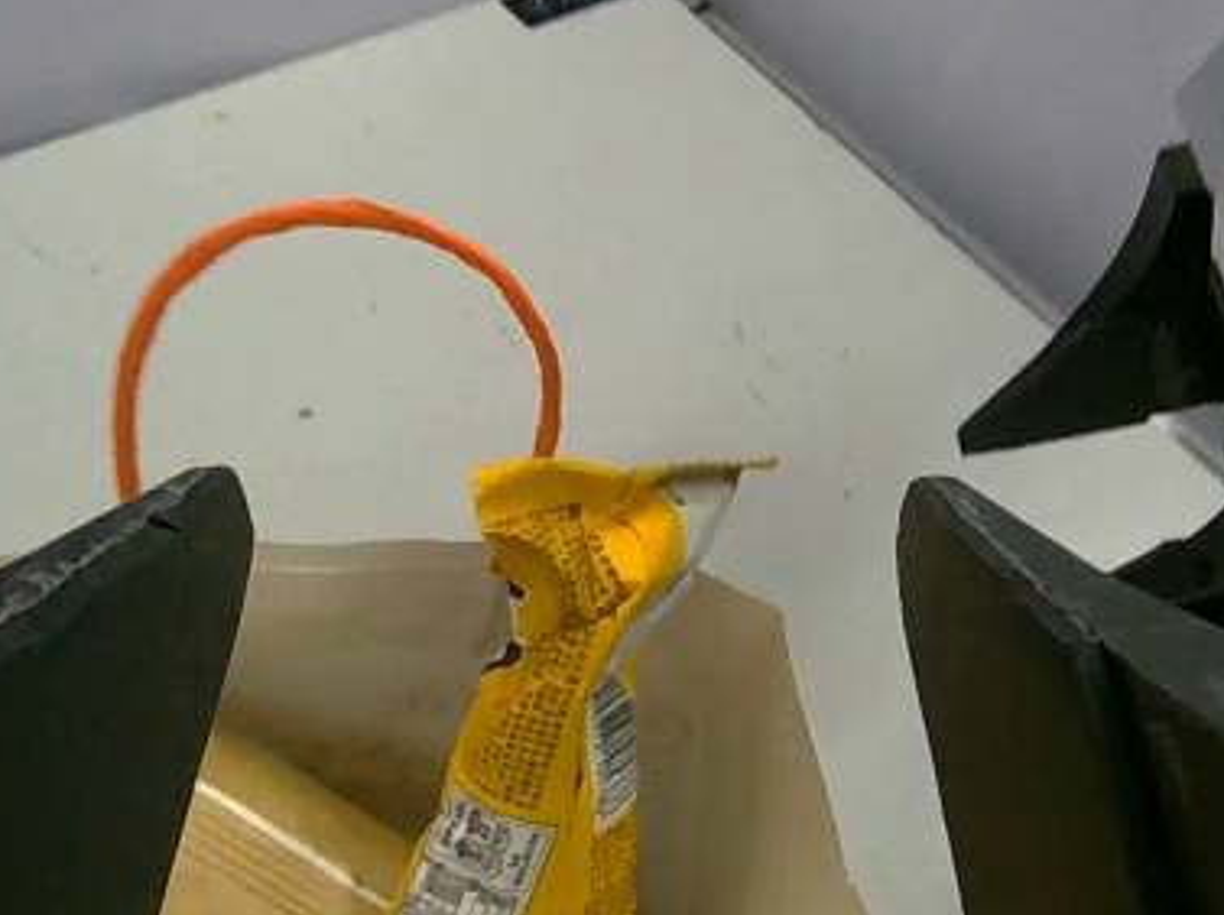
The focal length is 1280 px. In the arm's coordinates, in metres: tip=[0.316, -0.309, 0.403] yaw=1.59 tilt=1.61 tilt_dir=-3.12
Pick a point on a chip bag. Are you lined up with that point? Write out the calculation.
Chip bag: pixel (524, 773)
Spot straight below the gripper: (435, 883)
Offset right in the image ≈ 0.013 m
Offset up in the image ≈ 0.014 m
Image right, in the arm's axes = (cos(yaw), sin(yaw)) = (cos(1.59), sin(1.59)) = (-0.019, 1.000)
Image up, in the arm's axes = (-sin(yaw), cos(yaw)) = (-1.000, -0.019)
Move = offset right × image right + offset up × image up = 0.013 × (-0.019, 1.000) + 0.014 × (-1.000, -0.019) = (-0.014, 0.013) m
Goal = tip + move = (0.316, -0.309) + (-0.014, 0.013) = (0.302, -0.296) m
Distance to move = √((-0.014)² + 0.013²) = 0.019 m
Lined up (within 0.02 m)? 0.019 < 0.02, so yes
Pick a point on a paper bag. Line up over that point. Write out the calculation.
Paper bag: pixel (784, 816)
Spot straight below the gripper: (435, 883)
Offset right in the image ≈ 0.075 m
Offset up in the image ≈ 0.023 m
Image right, in the arm's axes = (cos(yaw), sin(yaw)) = (cos(1.59), sin(1.59)) = (-0.019, 1.000)
Image up, in the arm's axes = (-sin(yaw), cos(yaw)) = (-1.000, -0.019)
Move = offset right × image right + offset up × image up = 0.075 × (-0.019, 1.000) + 0.023 × (-1.000, -0.019) = (-0.024, 0.075) m
Goal = tip + move = (0.316, -0.309) + (-0.024, 0.075) = (0.292, -0.234) m
Distance to move = √((-0.024)² + 0.075²) = 0.079 m
Lined up before the move (within 0.02 m)? 0.079 ≥ 0.02, so no
